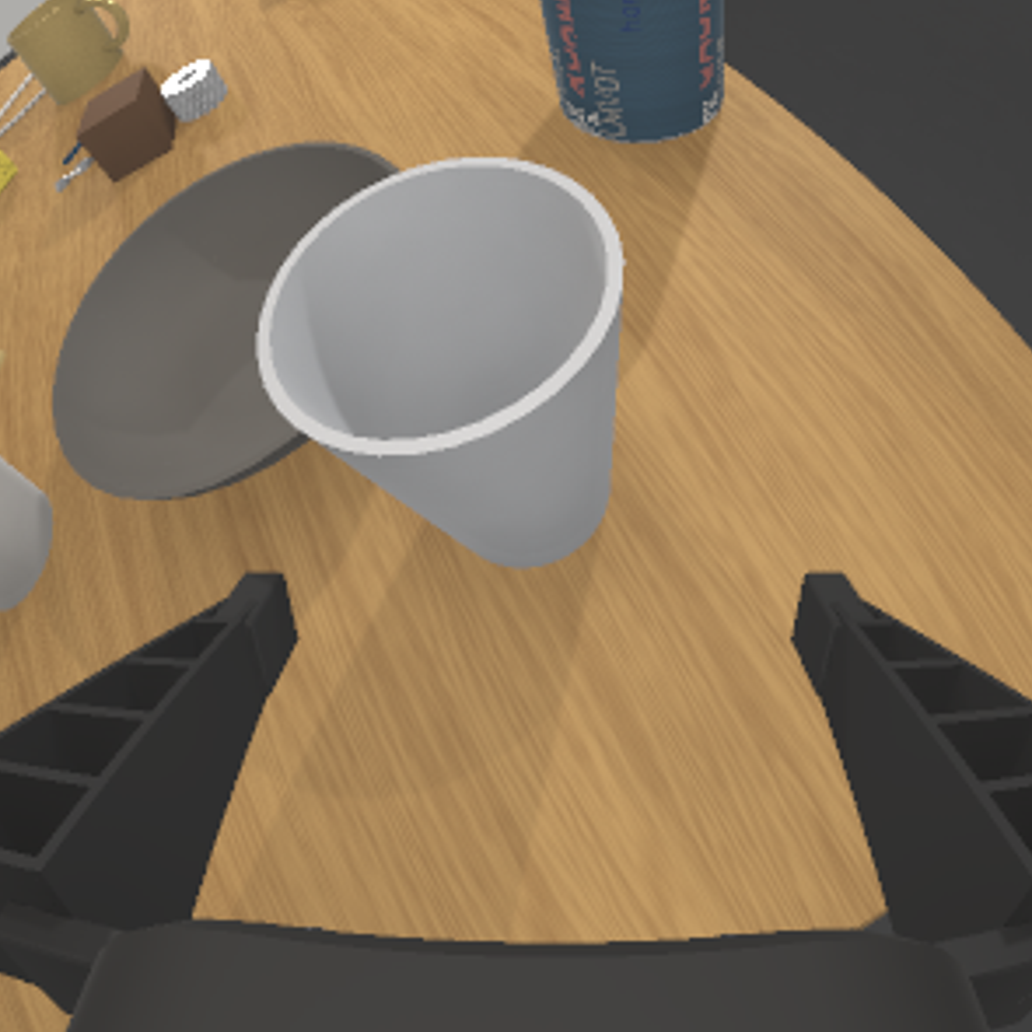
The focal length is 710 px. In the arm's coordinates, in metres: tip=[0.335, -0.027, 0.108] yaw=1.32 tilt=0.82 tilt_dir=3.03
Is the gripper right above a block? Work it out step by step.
Block: at (127, 127)
Going straight down, the gripper lands at: (583, 665)
Offset right in the picture ≈ -0.253 m
Offset up in the picture ≈ 0.294 m
Picture right, in the arm's axes = (cos(yaw), sin(yaw)) = (cos(1.32), sin(1.32)) = (0.248, 0.969)
Picture up, in the arm's axes = (-sin(yaw), cos(yaw)) = (-0.969, 0.248)
Move = offset right × picture right + offset up × picture up = -0.253 × (0.248, 0.969) + 0.294 × (-0.969, 0.248) = (-0.348, -0.172) m
New position = tip + move = (0.335, -0.027) + (-0.348, -0.172) = (-0.013, -0.199) m
Distance to move = √((-0.348)² + (-0.172)²) = 0.388 m
Lined up (within 0.02 m)? 0.388 ≥ 0.02, so no
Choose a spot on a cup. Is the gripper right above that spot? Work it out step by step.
Cup: at (460, 344)
Going straight down, the gripper lands at: (583, 665)
Offset right in the picture ≈ -0.028 m
Offset up in the picture ≈ 0.083 m
Picture right, in the arm's axes = (cos(yaw), sin(yaw)) = (cos(1.32), sin(1.32)) = (0.248, 0.969)
Picture up, in the arm's axes = (-sin(yaw), cos(yaw)) = (-0.969, 0.248)
Move = offset right × picture right + offset up × picture up = -0.028 × (0.248, 0.969) + 0.083 × (-0.969, 0.248) = (-0.087, -0.007) m
New position = tip + move = (0.335, -0.027) + (-0.087, -0.007) = (0.248, -0.034) m
Distance to move = √((-0.087)² + (-0.007)²) = 0.087 m
Lined up (within 0.02 m)? 0.087 ≥ 0.02, so no
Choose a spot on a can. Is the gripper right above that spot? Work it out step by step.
Can: at (631, 12)
Going straight down, the gripper lands at: (583, 665)
Offset right in the picture ≈ 0.029 m
Offset up in the picture ≈ 0.215 m
Picture right, in the arm's axes = (cos(yaw), sin(yaw)) = (cos(1.32), sin(1.32)) = (0.248, 0.969)
Picture up, in the arm's axes = (-sin(yaw), cos(yaw)) = (-0.969, 0.248)
Move = offset right × picture right + offset up × picture up = 0.029 × (0.248, 0.969) + 0.215 × (-0.969, 0.248) = (-0.201, 0.081) m
New position = tip + move = (0.335, -0.027) + (-0.201, 0.081) = (0.134, 0.054) m
Distance to move = √((-0.201)² + 0.081²) = 0.217 m
Lined up (within 0.02 m)? 0.217 ≥ 0.02, so no
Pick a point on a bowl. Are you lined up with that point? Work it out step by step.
Bowl: at (194, 327)
Going straight down, the gripper lands at: (583, 665)
Offset right in the picture ≈ -0.166 m
Offset up in the picture ≈ 0.145 m
Picture right, in the arm's axes = (cos(yaw), sin(yaw)) = (cos(1.32), sin(1.32)) = (0.248, 0.969)
Picture up, in the arm's axes = (-sin(yaw), cos(yaw)) = (-0.969, 0.248)
Move = offset right × picture right + offset up × picture up = -0.166 × (0.248, 0.969) + 0.145 × (-0.969, 0.248) = (-0.182, -0.125) m
New position = tip + move = (0.335, -0.027) + (-0.182, -0.125) = (0.153, -0.152) m
Distance to move = √((-0.182)² + (-0.125)²) = 0.221 m
Lined up (within 0.02 m)? 0.221 ≥ 0.02, so no
